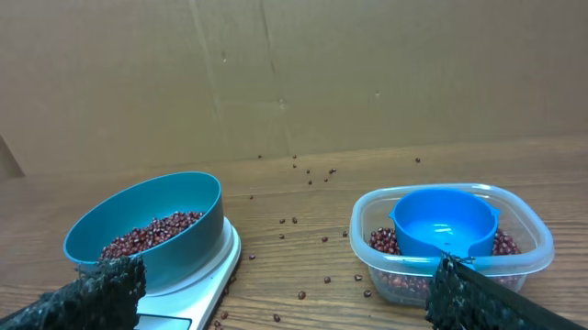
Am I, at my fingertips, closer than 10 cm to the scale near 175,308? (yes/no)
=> no
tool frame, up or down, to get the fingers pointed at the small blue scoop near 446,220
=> down
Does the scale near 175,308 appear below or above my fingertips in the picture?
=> below
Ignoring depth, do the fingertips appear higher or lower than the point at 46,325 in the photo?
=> higher
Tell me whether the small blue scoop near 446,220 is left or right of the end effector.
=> right
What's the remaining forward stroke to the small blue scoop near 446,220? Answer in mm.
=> 187 mm
